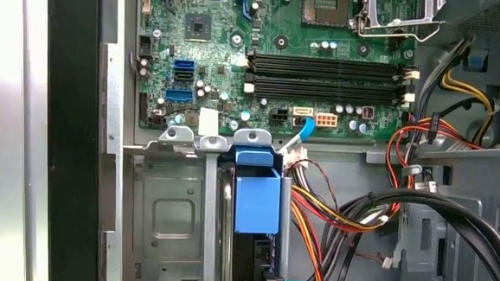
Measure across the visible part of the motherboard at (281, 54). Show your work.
True size: about 24.4 cm
Edges: (137, 51), (412, 57)
Size in pixels = sqrt((412 - 137)^2 + (57 - 51)^2) = 275 px
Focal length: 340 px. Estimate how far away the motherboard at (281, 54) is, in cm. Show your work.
Depth = focal length * true size / size in pixels = 340 * 24.4 / 275 = 30.2 cm
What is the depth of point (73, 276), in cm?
13.6
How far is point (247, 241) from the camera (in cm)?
16.5
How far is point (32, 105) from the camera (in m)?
0.291
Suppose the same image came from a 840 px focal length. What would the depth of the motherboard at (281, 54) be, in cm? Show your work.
Depth = focal length * true size / size in pixels = 840 * 24.4 / 275 = 74.5 cm
